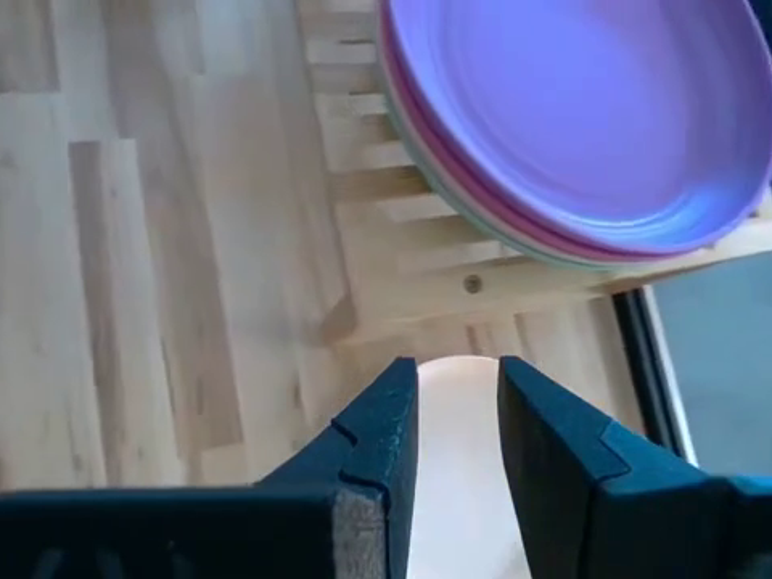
how far to the purple plate seen at x=600, y=103 from the fingertips
(1) 10.3cm
(2) 3.4cm
(3) 5.9cm
(4) 18.1cm
(4)
